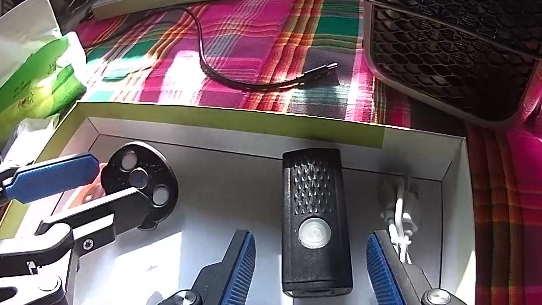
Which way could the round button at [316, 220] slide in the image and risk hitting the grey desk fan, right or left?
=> right
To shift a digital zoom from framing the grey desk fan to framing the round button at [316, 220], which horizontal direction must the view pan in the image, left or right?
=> left
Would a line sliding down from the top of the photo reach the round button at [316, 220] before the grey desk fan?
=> no
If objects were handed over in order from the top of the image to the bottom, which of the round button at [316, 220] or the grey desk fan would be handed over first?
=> the grey desk fan
